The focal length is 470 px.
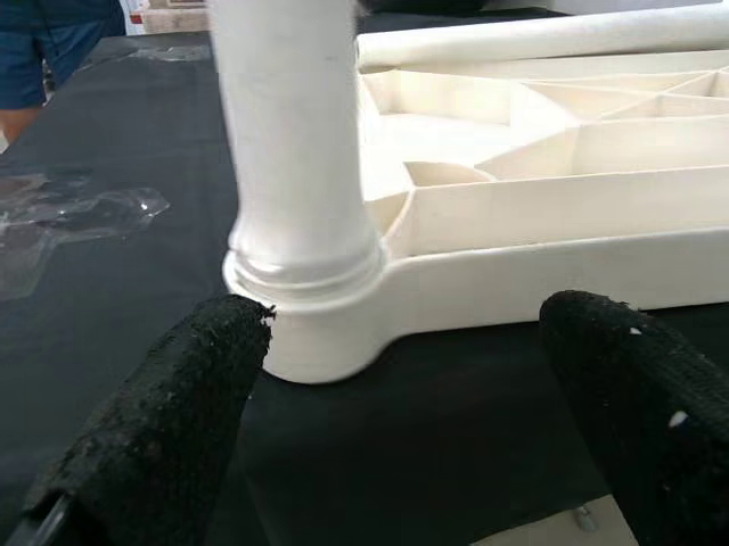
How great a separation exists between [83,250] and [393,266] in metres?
0.174

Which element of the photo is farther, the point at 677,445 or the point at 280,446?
the point at 280,446

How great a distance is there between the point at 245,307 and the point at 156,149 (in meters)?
0.307

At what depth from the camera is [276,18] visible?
0.107 metres

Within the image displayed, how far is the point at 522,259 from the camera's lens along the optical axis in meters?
0.163

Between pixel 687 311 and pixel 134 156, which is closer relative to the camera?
pixel 687 311

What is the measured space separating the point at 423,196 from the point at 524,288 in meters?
0.052

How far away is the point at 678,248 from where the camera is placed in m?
0.169

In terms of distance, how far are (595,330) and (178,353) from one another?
0.228ft

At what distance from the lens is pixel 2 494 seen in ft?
0.446

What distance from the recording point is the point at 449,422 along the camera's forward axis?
0.162 metres

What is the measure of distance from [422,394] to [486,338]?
0.035 m

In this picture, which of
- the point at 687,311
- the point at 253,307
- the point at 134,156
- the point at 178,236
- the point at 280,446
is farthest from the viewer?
the point at 134,156

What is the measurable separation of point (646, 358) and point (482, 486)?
0.133m

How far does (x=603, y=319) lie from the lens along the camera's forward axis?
0.080 meters

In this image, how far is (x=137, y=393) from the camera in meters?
0.062

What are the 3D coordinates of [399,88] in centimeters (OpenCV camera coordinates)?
(2.3, -14.6, 35.6)

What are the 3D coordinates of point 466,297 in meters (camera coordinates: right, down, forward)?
(0.036, 0.008, 0.168)

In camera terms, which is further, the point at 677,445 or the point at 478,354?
the point at 478,354

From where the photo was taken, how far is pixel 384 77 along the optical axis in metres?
0.355

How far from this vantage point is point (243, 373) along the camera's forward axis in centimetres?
8.5

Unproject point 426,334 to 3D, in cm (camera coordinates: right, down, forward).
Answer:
(2.2, 2.3, 17.9)

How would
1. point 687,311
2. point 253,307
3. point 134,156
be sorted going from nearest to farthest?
point 253,307 < point 687,311 < point 134,156
